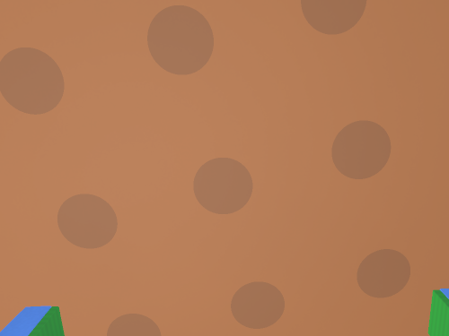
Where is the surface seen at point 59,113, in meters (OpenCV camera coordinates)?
(-0.056, -0.019, 0.129)

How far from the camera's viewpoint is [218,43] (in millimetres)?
122

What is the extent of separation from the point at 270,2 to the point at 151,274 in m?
0.107

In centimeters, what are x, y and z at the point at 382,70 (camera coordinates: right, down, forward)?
(5.4, -3.4, 12.2)

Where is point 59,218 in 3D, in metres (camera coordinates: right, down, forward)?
(-0.060, 0.019, 0.138)

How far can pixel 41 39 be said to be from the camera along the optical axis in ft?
0.404

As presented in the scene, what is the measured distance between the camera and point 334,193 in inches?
5.22

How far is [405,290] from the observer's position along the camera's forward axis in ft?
0.464

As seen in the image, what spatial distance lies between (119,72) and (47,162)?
4.1 centimetres

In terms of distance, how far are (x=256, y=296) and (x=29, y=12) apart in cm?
12.7

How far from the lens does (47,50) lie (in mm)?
124

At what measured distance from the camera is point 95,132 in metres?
0.130

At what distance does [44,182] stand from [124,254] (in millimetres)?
39

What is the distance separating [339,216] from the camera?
135 millimetres

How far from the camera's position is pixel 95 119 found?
0.129m

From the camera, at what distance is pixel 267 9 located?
0.119 m
